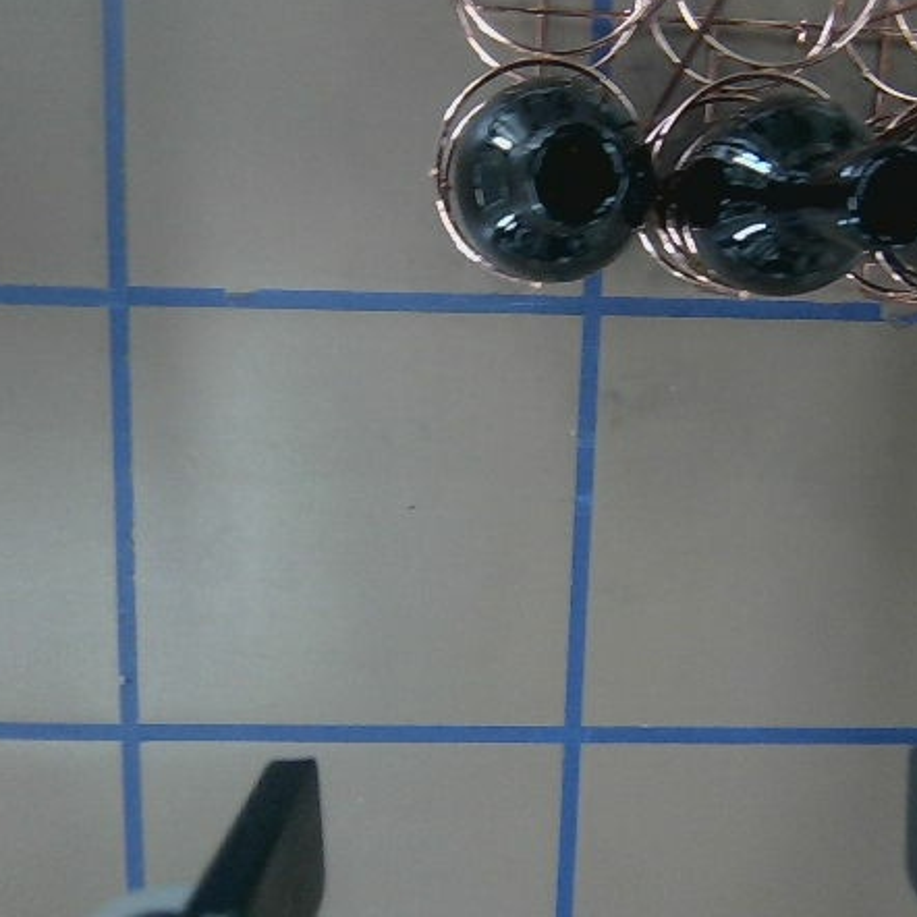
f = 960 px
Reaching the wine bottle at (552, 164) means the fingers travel 0.3 in left, 4.5 in up and 3.6 in forward.
